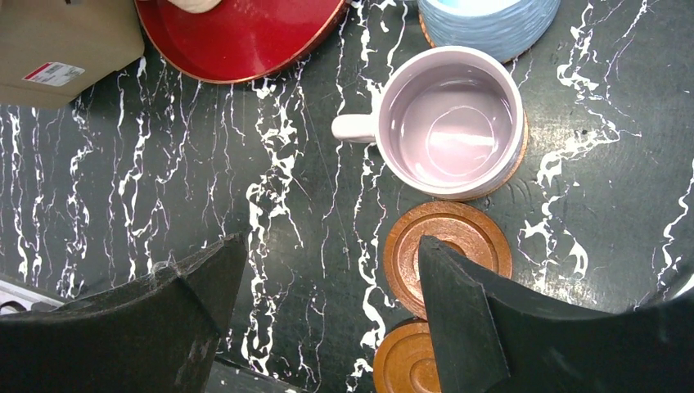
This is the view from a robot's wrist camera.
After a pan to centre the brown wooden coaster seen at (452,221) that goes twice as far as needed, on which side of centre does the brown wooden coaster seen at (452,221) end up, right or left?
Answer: left
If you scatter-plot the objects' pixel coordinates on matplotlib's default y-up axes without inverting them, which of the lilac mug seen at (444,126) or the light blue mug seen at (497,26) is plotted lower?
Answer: the light blue mug
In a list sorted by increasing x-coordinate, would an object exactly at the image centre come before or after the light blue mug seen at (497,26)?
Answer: before
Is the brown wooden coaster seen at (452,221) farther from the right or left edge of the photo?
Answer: left
